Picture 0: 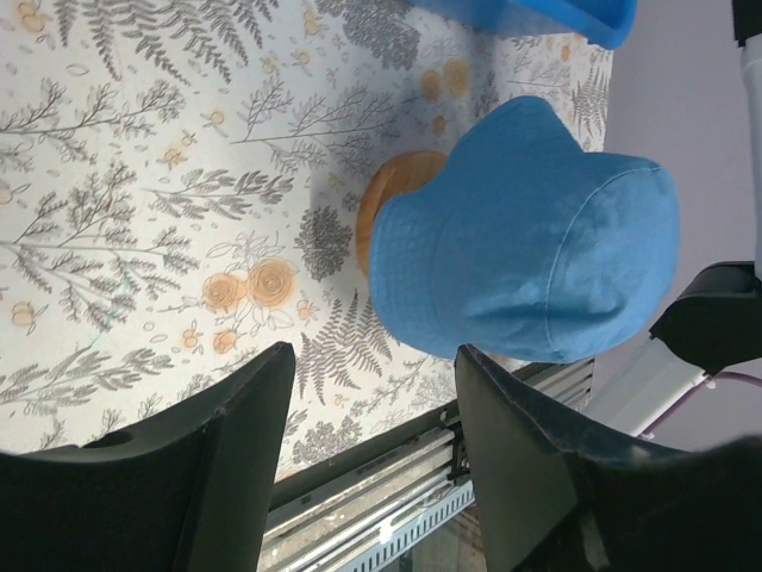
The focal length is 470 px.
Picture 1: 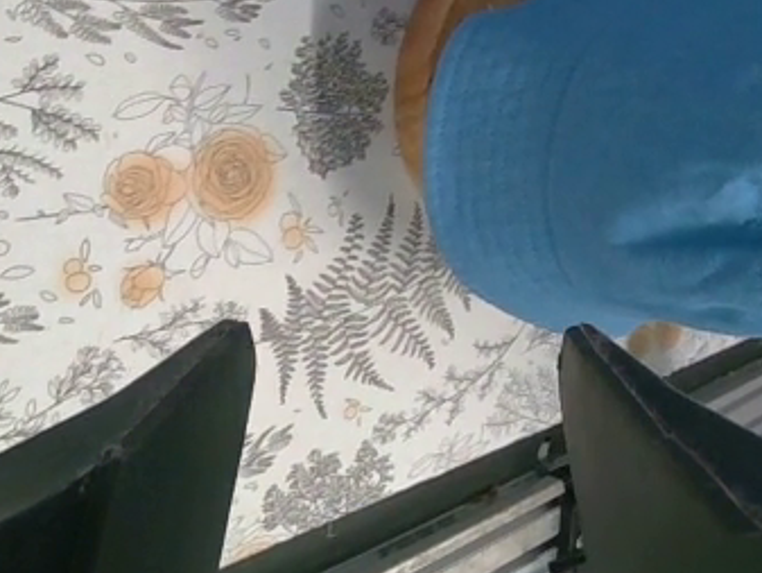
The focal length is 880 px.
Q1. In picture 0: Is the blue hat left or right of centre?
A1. Right

